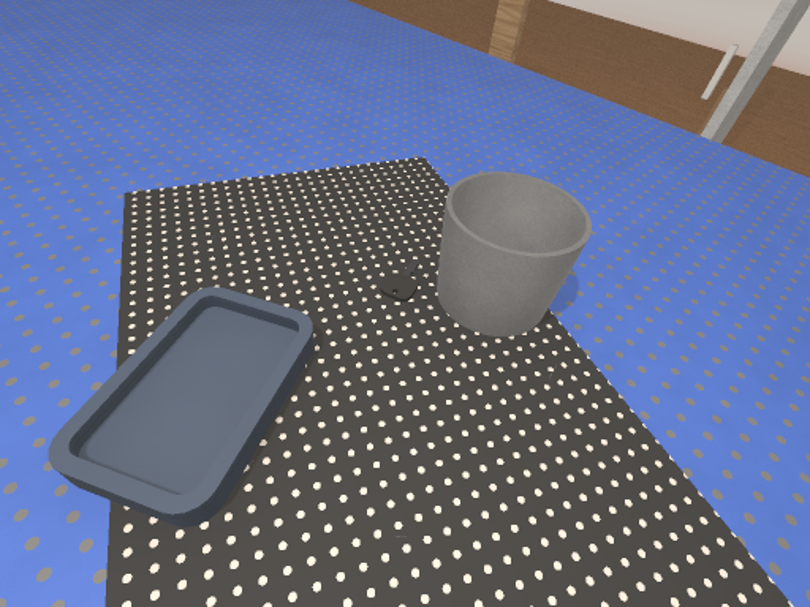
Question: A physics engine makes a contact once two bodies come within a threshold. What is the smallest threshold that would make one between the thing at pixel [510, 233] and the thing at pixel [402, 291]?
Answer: Roughly 14 mm

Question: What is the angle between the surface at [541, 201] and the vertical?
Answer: Roughly 3°

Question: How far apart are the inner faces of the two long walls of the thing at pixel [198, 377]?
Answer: Roughly 69 mm

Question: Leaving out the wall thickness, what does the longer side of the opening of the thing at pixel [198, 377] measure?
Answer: Roughly 112 mm

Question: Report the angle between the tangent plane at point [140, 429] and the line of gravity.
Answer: Roughly 90°

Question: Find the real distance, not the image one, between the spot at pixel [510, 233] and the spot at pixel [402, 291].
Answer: Roughly 95 mm

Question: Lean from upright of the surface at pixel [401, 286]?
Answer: Roughly 89°

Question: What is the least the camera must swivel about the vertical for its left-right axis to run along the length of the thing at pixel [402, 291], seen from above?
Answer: Roughly 65°

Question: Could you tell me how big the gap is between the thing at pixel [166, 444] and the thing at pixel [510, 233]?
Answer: Roughly 92 mm

